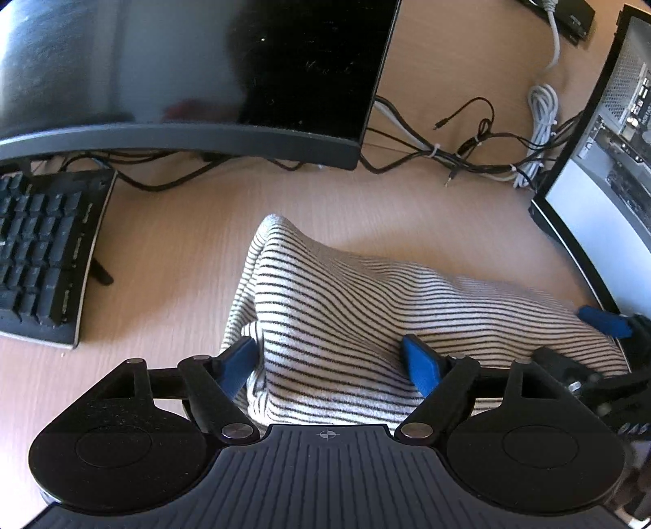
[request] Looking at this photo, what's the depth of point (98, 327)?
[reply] approximately 0.153 meters
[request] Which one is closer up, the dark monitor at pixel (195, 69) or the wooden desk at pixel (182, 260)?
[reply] the dark monitor
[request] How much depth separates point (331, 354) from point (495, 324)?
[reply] approximately 0.036 meters
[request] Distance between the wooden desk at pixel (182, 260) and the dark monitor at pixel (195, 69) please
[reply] approximately 0.134 meters
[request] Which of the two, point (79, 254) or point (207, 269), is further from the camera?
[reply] point (207, 269)
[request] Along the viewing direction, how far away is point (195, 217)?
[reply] approximately 0.235 meters
